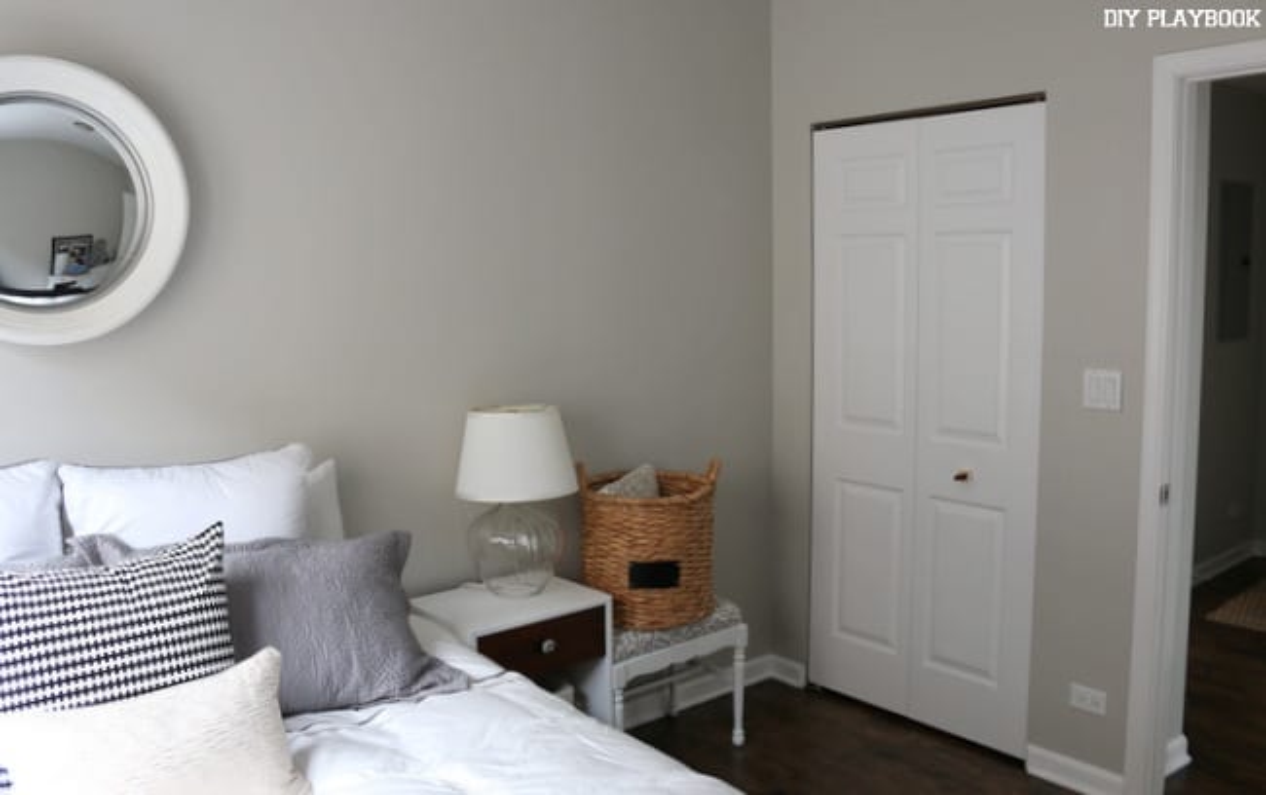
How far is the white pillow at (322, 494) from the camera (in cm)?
274.8
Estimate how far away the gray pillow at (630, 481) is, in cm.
339.5
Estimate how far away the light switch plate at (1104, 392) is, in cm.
310.9
